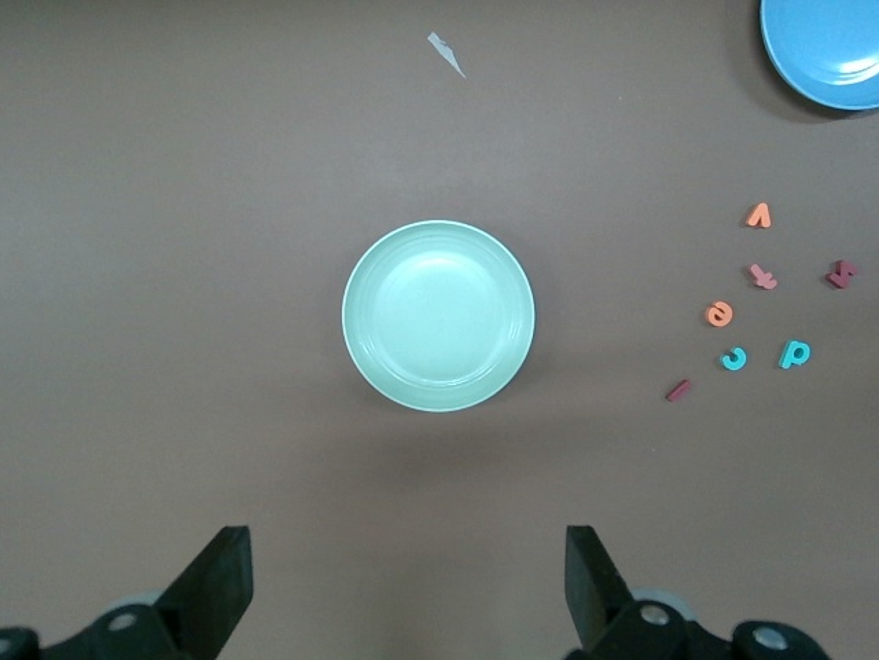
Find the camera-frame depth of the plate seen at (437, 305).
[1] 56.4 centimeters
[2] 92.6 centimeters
1
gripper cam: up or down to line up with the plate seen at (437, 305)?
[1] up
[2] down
1
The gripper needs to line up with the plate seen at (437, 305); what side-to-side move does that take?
0.3 centimeters to the right.
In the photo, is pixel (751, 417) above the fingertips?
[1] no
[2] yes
2
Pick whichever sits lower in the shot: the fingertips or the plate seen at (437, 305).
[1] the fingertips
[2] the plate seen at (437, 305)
1
